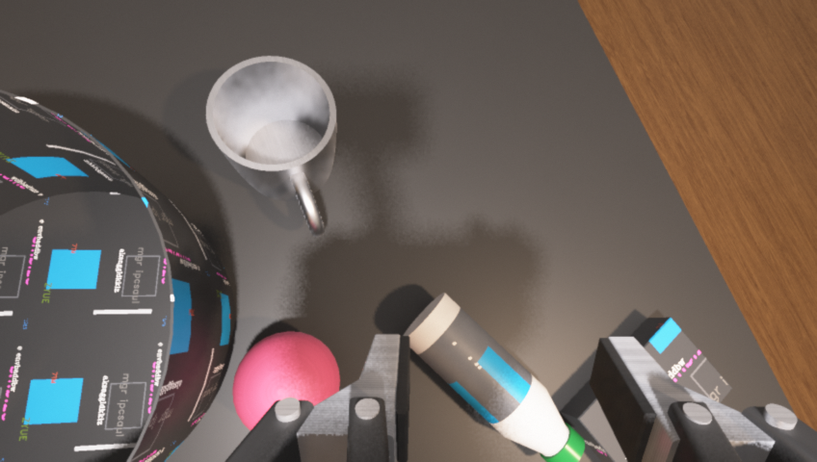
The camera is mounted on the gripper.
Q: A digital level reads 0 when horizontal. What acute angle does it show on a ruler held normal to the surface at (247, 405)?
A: 50 degrees
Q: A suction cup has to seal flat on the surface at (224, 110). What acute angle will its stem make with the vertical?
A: 89 degrees
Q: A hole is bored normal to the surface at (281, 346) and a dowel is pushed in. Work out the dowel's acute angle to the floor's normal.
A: 50 degrees
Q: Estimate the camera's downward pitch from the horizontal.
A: 75 degrees
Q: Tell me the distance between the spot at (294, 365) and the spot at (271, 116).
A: 0.195 meters
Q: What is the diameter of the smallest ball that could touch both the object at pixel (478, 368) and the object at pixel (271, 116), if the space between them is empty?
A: 0.091 meters
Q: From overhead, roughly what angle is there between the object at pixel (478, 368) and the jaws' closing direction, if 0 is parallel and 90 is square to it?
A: 42 degrees
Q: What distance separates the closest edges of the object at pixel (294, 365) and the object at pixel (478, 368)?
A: 0.048 meters
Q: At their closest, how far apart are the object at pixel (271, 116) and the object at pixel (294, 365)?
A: 0.064 meters
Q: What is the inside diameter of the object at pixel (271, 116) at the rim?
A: 0.071 meters
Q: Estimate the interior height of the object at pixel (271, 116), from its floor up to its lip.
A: 0.074 meters
